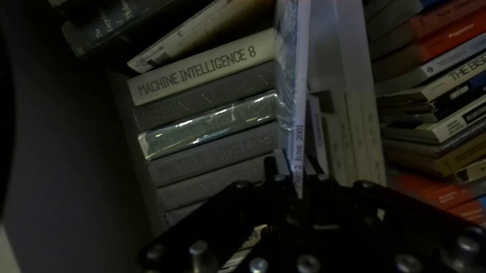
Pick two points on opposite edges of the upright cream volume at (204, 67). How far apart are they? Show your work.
Actual size ≈ 4.1 cm
Opposite edges: (199, 53), (209, 81)
Size in pixels = √((209 - 199)² + (81 - 53)²) = 30 px
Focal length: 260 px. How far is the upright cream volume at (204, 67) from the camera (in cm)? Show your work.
Depth = focal length · actual size / size in pixels = 260 · 4.1 / 30 = 35.5 cm
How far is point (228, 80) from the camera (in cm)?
36.5
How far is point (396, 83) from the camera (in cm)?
43.9
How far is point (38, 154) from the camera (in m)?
0.318
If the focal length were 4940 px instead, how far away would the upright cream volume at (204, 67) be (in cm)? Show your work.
Depth = focal length · actual size / size in pixels = 4940 · 4.1 / 30 = 675.1 cm
